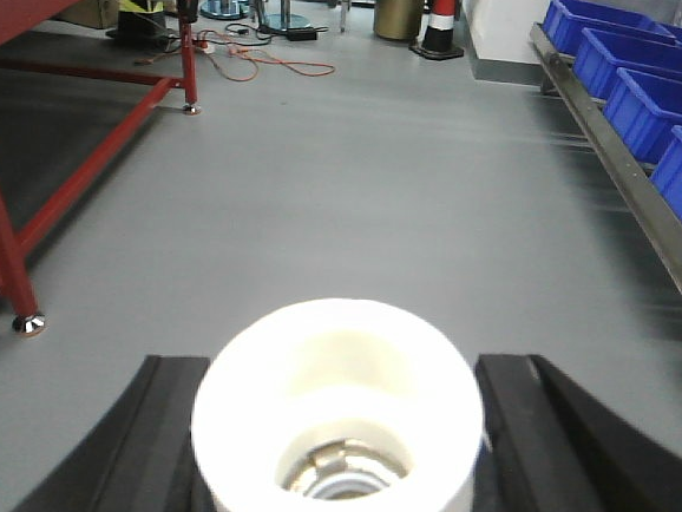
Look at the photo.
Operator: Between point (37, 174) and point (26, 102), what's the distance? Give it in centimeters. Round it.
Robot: Around 65 cm.
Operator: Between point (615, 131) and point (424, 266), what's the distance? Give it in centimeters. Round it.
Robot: Around 79 cm.
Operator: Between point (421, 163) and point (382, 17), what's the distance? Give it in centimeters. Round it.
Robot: Around 157 cm.
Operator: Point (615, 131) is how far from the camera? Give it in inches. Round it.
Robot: Around 77 in.
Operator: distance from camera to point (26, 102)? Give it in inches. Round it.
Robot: Around 101 in.
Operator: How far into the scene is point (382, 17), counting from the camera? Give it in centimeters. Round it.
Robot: Around 352 cm.
